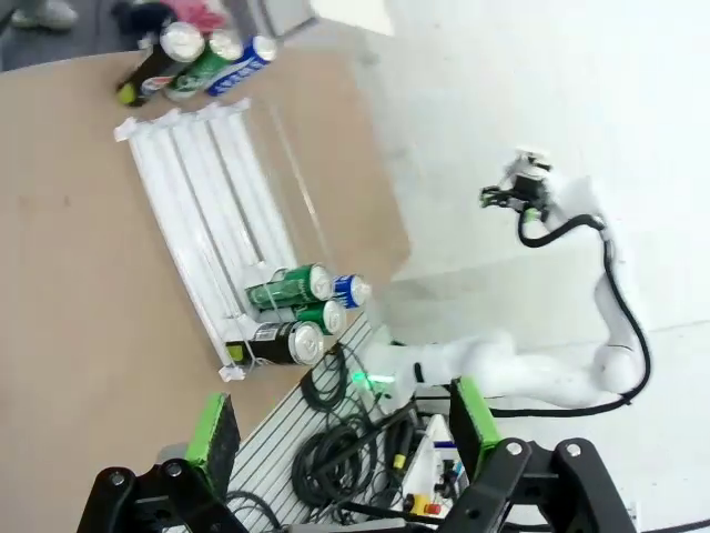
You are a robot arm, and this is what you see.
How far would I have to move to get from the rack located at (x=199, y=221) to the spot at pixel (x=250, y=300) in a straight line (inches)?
5.5 inches

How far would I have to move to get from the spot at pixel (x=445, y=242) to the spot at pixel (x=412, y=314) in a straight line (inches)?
20.0 inches

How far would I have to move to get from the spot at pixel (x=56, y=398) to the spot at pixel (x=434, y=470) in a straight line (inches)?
45.0 inches

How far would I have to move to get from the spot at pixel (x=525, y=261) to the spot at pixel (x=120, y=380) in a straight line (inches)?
74.9 inches

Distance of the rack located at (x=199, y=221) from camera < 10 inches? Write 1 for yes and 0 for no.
0

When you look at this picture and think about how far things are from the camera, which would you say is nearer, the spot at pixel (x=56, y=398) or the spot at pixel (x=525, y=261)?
the spot at pixel (x=56, y=398)

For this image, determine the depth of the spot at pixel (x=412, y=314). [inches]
93.1 inches

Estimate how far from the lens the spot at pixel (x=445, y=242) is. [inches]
82.7 inches

